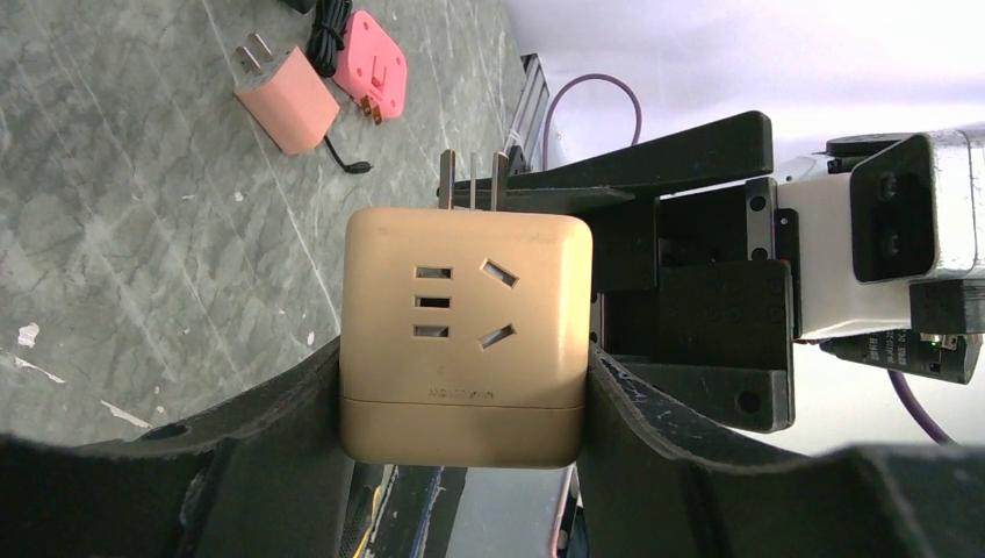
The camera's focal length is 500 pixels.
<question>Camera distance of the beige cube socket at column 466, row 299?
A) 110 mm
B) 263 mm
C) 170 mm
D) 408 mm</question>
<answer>A)</answer>
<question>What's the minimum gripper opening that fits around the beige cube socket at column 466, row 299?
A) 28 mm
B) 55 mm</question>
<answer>B)</answer>
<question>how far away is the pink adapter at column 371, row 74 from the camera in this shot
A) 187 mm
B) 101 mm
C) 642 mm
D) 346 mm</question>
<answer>D)</answer>
